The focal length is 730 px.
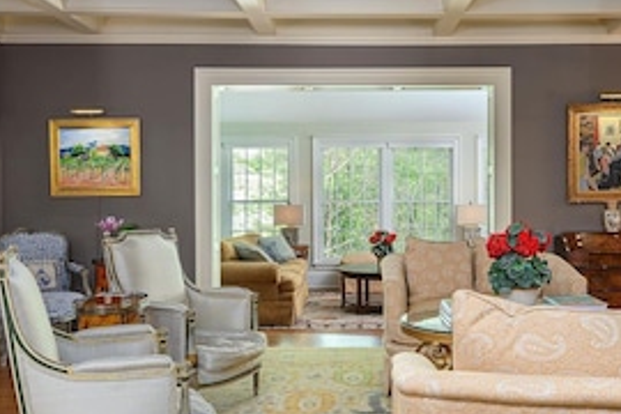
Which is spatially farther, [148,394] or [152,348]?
[152,348]

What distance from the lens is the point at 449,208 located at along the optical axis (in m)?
10.6

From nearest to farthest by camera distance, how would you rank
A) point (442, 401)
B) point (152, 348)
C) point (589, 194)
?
1. point (442, 401)
2. point (152, 348)
3. point (589, 194)

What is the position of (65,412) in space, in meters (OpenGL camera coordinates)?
(-0.83, -0.71, -2.52)

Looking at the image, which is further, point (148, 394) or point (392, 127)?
point (392, 127)

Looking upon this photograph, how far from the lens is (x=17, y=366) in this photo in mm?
2531

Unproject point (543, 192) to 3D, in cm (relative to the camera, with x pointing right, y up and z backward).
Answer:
(217, 13, -658)

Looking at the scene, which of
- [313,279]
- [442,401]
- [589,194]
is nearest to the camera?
[442,401]

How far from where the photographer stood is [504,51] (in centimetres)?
666

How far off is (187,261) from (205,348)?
2.92 metres

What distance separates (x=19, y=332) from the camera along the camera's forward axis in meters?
2.50

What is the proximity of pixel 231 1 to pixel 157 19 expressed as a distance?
1.01 metres

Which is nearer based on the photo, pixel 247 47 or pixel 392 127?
pixel 247 47

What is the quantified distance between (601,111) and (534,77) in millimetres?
681

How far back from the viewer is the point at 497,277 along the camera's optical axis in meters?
3.60

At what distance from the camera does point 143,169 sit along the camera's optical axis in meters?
6.90

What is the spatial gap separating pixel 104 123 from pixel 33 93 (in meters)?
0.72

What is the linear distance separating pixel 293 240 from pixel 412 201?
1863 millimetres

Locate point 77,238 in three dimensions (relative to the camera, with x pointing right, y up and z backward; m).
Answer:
(-2.15, -0.30, -6.95)

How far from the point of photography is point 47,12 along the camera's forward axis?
6.01 m

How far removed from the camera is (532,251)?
3.52m

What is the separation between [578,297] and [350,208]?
6647 mm

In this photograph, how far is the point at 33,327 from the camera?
2.63 meters
